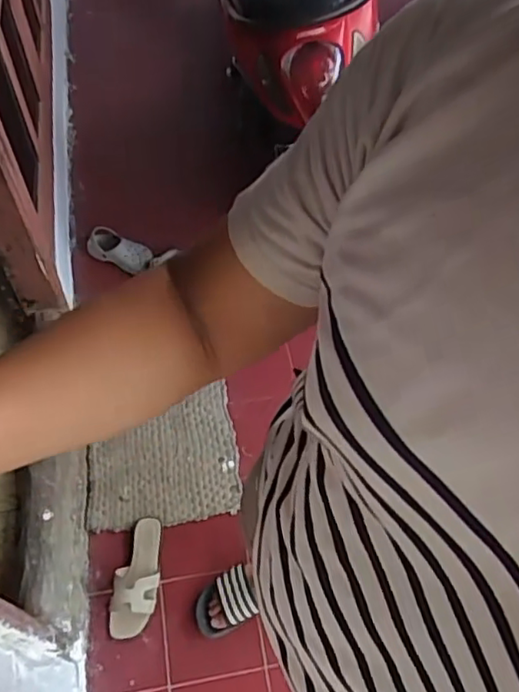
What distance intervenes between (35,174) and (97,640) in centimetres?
111.5

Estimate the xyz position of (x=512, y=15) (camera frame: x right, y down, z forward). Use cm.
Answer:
(9.7, -12.6, 22.5)

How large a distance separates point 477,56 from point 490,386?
0.424ft

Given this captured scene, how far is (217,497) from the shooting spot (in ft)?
4.82

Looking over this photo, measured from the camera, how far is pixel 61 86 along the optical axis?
2223 millimetres

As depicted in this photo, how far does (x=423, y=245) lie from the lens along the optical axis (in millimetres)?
250

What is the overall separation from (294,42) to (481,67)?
3.958 ft

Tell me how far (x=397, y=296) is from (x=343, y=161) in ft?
0.25

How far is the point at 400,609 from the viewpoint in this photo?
328mm

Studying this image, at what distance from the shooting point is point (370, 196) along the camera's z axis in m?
0.27

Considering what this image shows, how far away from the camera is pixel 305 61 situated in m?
1.35

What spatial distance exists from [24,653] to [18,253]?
2.750 feet

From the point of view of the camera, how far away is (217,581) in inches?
53.39

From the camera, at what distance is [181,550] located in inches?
54.95

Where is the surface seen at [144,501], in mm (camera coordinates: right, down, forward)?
(-272, 368, 1450)

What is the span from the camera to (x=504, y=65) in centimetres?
22.8

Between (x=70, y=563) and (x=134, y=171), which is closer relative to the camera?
(x=70, y=563)

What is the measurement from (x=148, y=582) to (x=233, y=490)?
10.96 inches

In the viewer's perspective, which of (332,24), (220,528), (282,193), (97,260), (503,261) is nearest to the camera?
(503,261)

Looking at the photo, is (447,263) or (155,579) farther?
(155,579)

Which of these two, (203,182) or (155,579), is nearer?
(155,579)

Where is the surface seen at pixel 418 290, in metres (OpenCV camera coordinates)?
(0.067, -0.024, 0.254)

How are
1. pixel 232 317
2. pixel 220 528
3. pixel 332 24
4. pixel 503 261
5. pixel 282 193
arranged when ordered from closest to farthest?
pixel 503 261
pixel 282 193
pixel 232 317
pixel 332 24
pixel 220 528
